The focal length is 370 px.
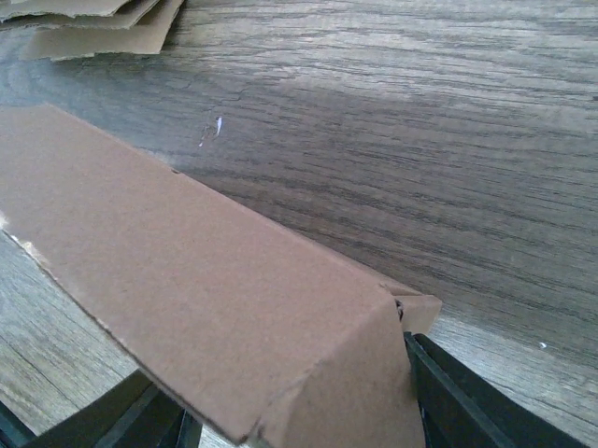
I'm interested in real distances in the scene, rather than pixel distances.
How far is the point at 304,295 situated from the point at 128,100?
0.824ft

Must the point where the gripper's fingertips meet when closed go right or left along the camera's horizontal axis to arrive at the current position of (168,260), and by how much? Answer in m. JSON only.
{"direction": "left", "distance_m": 0.033}

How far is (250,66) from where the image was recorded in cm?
22.4

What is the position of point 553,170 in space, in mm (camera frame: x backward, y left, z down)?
(-149, -106, -22)

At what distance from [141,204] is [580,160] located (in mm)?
167

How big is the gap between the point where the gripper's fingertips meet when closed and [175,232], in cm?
4.8

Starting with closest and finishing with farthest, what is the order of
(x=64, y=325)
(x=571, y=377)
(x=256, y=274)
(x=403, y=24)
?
1. (x=256, y=274)
2. (x=571, y=377)
3. (x=403, y=24)
4. (x=64, y=325)

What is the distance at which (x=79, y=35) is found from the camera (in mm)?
272

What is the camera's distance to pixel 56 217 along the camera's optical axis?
10.0cm

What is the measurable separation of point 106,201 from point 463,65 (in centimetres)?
16.2

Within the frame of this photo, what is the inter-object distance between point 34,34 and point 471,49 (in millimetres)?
350

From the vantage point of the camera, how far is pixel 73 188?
0.371 feet

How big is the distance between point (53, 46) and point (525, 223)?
0.350 meters

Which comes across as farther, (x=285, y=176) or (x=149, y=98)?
(x=149, y=98)

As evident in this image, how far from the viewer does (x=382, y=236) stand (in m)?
0.178

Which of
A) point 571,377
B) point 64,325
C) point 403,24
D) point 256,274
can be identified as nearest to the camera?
point 256,274

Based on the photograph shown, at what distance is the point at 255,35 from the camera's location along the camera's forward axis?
225 millimetres

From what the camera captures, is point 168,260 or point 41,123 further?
point 41,123

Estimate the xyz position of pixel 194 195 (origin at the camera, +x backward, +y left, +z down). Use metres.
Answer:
(-0.118, 0.033, -0.009)

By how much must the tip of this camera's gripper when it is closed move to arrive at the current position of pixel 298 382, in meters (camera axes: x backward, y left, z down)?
(0.030, 0.001, -0.006)

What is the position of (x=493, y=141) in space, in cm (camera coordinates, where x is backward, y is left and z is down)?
(-16.0, -8.7, -3.7)

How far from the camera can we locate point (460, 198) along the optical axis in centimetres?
16.4

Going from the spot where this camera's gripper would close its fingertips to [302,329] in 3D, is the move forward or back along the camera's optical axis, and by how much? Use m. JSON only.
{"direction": "back", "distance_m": 0.020}

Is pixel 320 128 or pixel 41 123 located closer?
pixel 41 123

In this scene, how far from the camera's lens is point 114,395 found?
0.063 m

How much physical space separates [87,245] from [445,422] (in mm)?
92

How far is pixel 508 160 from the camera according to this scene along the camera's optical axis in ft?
0.515
